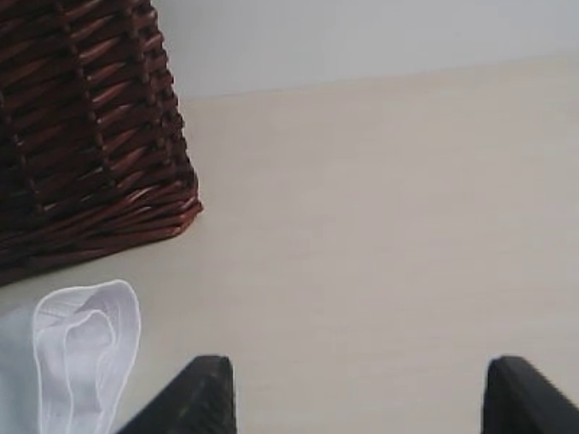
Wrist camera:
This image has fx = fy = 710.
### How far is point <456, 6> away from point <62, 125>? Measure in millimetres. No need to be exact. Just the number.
360

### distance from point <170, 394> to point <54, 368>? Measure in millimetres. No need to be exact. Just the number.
302

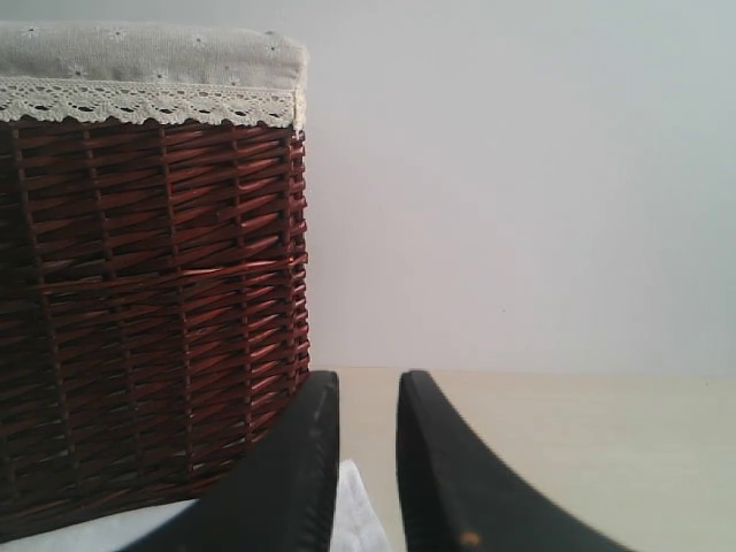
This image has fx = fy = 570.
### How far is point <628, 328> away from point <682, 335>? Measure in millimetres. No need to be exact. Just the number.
58

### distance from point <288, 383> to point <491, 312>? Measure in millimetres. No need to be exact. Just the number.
300

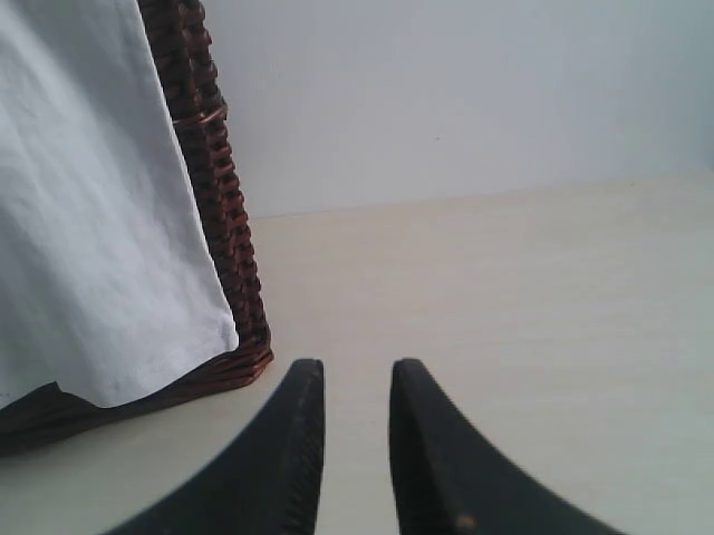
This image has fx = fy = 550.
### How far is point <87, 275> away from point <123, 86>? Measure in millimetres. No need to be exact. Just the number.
104

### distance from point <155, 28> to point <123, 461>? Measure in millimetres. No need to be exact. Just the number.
274

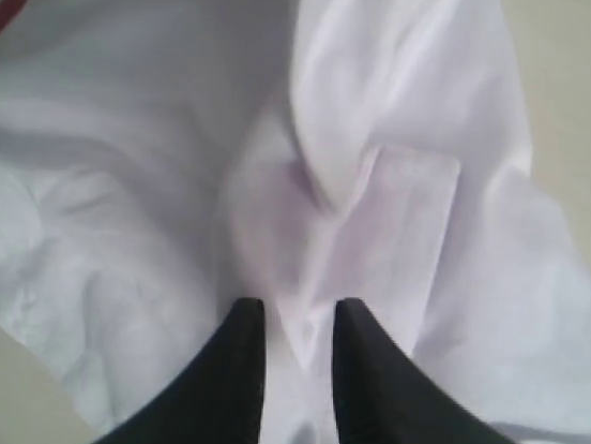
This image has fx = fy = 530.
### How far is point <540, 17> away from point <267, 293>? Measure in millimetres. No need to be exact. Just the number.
128

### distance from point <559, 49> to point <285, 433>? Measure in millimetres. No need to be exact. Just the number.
152

